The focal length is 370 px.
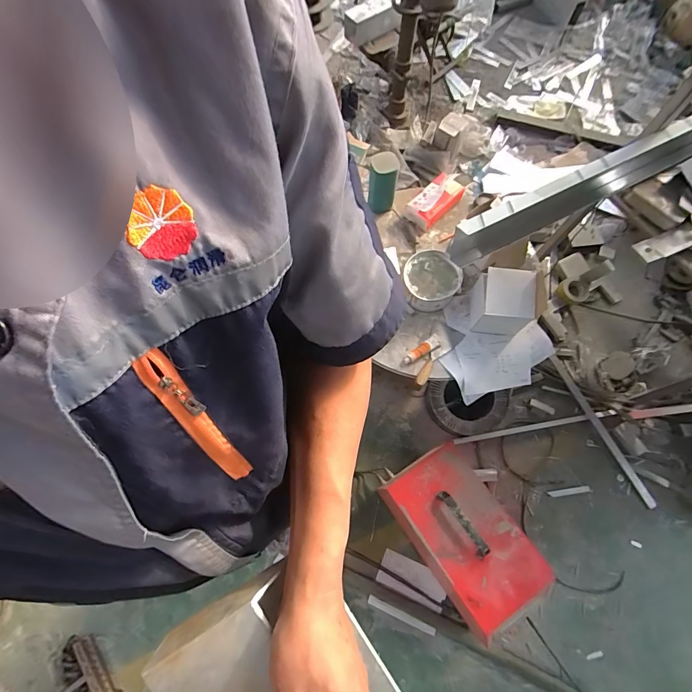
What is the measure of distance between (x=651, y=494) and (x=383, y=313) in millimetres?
1517

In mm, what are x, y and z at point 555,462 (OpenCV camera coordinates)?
(748, 420, 1317)

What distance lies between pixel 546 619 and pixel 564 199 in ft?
4.101

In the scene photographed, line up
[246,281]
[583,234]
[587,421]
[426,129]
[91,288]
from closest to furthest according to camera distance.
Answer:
[91,288]
[246,281]
[587,421]
[583,234]
[426,129]

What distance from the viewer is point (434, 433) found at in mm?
1397

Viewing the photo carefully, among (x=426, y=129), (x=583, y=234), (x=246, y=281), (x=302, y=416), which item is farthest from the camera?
(x=426, y=129)

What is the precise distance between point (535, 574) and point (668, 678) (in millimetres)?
671

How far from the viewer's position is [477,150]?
180.4 cm

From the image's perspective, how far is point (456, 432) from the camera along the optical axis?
1.322m

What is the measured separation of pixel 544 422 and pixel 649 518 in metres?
0.436

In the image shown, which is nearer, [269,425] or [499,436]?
[269,425]

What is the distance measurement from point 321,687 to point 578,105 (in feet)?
7.977

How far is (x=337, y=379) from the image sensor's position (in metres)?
0.331

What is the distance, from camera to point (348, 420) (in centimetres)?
32.7

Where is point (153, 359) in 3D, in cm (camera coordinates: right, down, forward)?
(-9.5, 0.7, 17.6)

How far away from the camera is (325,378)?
330 mm

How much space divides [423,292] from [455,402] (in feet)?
1.686

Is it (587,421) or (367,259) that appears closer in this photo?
(367,259)

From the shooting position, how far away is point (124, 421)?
173mm

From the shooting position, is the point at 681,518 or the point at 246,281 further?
the point at 681,518

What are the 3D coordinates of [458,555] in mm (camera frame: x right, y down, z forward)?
(298, 561, 958)

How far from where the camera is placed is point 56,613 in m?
1.214

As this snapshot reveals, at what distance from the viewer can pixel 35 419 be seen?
0.116 metres
